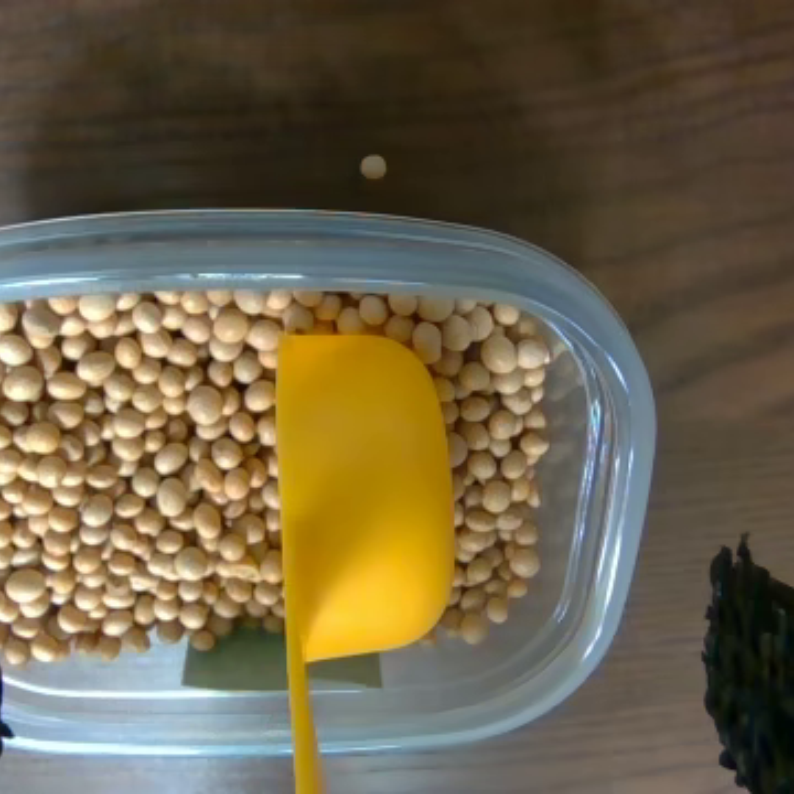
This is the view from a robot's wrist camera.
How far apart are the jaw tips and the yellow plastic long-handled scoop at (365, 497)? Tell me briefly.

About 1.6 inches straight-line.

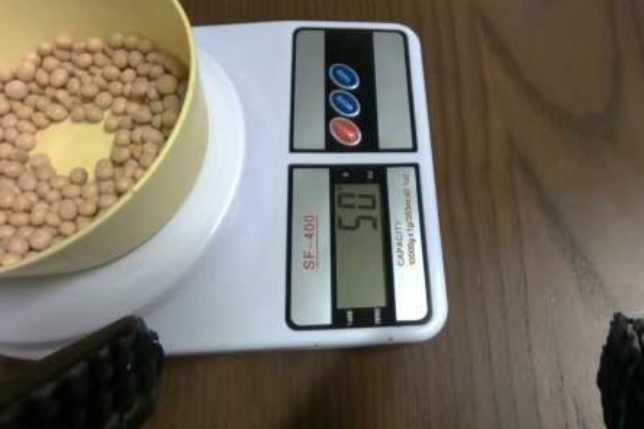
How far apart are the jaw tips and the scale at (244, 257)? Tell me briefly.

About 4.1 inches straight-line.

